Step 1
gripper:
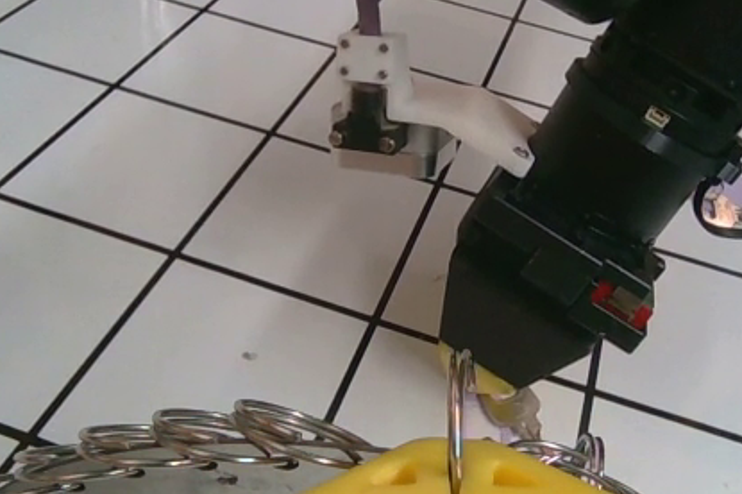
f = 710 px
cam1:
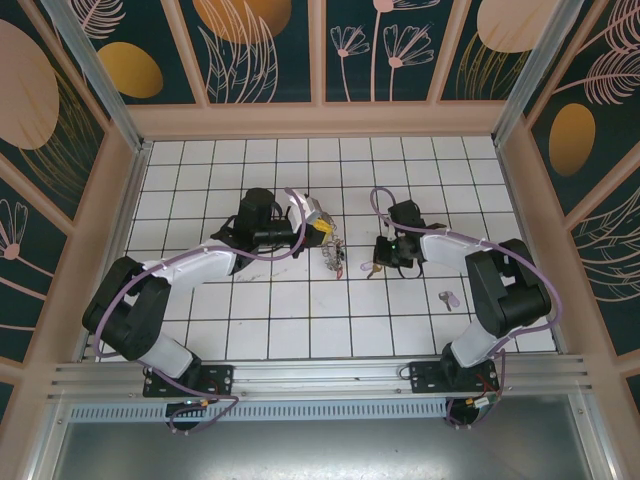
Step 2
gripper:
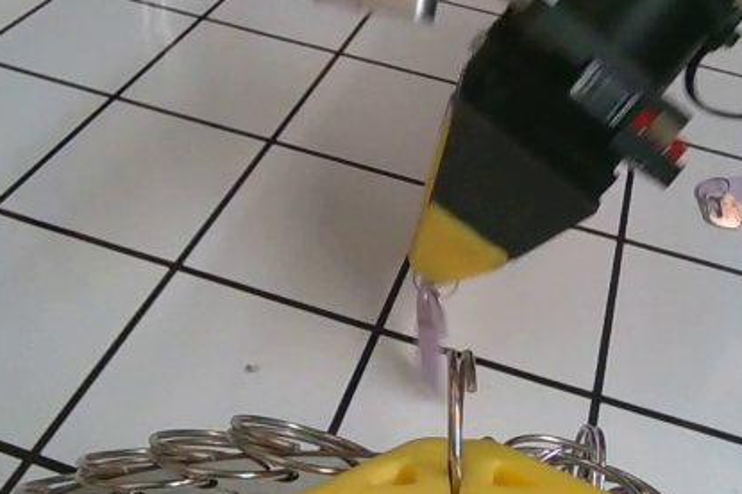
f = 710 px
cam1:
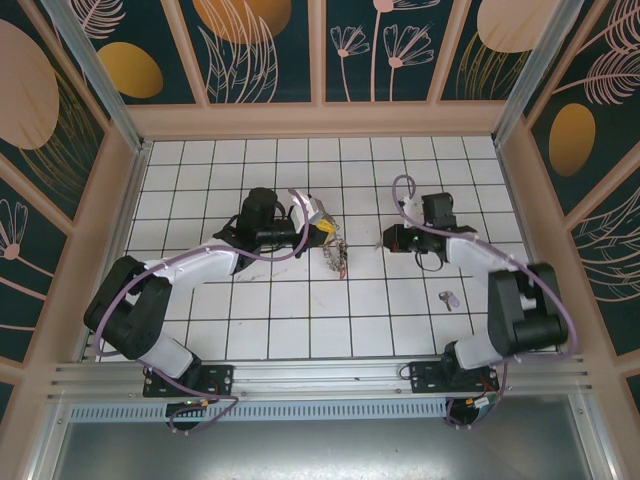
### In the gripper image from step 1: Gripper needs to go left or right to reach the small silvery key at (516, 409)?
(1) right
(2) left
(1)

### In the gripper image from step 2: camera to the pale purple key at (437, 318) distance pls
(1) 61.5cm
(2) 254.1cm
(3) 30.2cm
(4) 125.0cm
(3)

